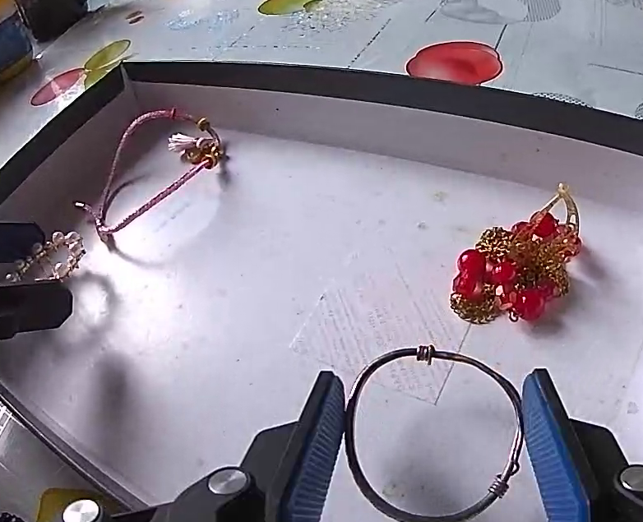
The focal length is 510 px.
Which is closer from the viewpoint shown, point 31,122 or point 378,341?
point 378,341

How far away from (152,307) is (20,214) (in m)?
0.11

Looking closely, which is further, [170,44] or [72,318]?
[170,44]

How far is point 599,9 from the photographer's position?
0.30 meters

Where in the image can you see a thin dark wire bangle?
[436, 440]

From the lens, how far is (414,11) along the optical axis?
0.33 meters

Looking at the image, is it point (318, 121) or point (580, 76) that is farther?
point (580, 76)

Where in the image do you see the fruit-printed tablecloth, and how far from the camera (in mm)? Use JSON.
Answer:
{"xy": [600, 4], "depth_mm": 305}

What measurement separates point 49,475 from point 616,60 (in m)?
0.35

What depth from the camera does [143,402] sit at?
0.520 ft

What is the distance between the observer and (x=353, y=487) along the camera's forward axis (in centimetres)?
12.7

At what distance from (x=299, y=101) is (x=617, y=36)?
21.9 centimetres

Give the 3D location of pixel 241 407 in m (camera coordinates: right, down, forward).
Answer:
(-0.026, 0.044, 0.150)

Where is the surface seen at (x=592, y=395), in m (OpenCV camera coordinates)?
(0.076, 0.039, 0.126)

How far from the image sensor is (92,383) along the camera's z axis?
168 mm

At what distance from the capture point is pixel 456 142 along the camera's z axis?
0.624 feet

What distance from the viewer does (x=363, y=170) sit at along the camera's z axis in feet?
0.69

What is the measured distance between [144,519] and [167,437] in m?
0.07

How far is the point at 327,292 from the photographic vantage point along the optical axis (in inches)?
6.76
